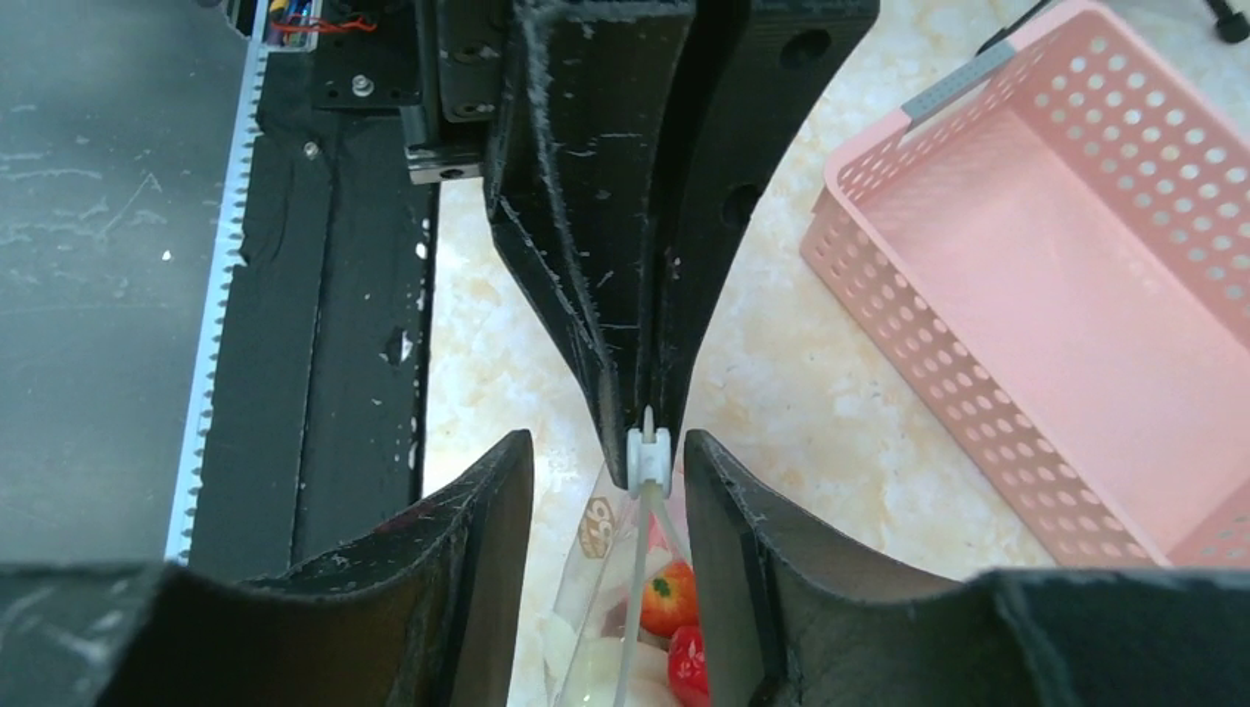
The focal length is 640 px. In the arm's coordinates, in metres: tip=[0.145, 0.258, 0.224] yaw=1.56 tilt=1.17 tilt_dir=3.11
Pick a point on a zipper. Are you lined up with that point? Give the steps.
Zipper: at (646, 457)
Going straight down, the gripper lands at: (608, 445)
Offset right in the image ≈ 0.008 m
Offset up in the image ≈ -0.004 m
Image right, in the arm's axes = (cos(yaw), sin(yaw)) = (cos(1.56), sin(1.56)) = (0.011, 1.000)
Image up, in the arm's axes = (-sin(yaw), cos(yaw)) = (-1.000, 0.011)
Move = offset right × image right + offset up × image up = 0.008 × (0.011, 1.000) + (-0.004) × (-1.000, 0.011) = (0.004, 0.008) m
New position = tip + move = (0.145, 0.258) + (0.004, 0.008) = (0.149, 0.266) m
Length of the move = √(0.004² + 0.008²) = 0.009 m
Lined up (within 0.02 m)? 0.009 < 0.02, so yes
